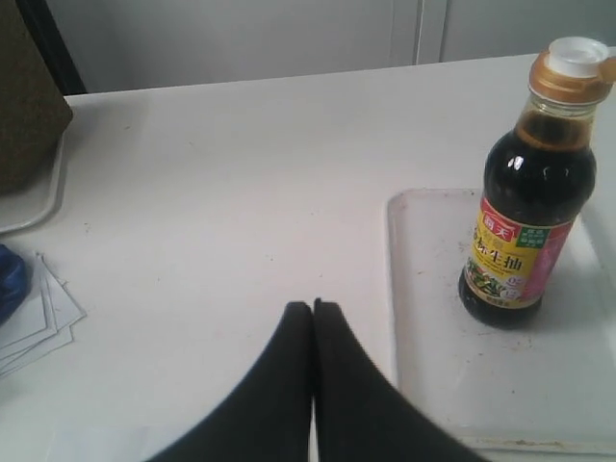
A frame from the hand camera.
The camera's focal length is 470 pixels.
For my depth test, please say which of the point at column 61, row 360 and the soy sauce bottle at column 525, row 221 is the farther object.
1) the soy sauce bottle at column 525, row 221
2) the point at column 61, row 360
2
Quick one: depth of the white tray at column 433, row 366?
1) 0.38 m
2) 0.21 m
1
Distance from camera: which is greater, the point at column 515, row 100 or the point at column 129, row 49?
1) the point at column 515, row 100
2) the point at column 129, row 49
2
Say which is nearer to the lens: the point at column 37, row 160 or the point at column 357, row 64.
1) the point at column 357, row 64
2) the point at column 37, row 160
2
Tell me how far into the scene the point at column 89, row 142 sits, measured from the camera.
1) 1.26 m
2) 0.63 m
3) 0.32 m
2
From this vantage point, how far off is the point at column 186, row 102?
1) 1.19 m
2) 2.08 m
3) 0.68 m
3
